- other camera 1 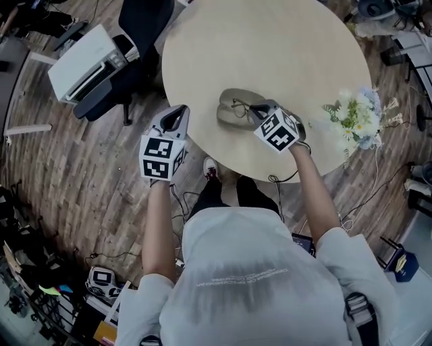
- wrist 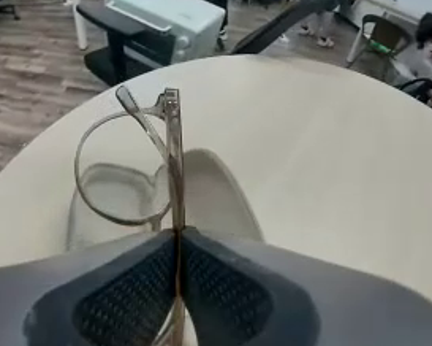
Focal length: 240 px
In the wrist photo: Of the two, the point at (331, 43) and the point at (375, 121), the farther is the point at (331, 43).
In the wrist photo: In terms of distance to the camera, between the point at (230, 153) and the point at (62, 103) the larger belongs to the point at (62, 103).
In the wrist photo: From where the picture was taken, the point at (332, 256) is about 24.9 cm away.
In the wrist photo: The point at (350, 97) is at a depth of 43.7 cm.
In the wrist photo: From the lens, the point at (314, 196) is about 28.9 cm away.
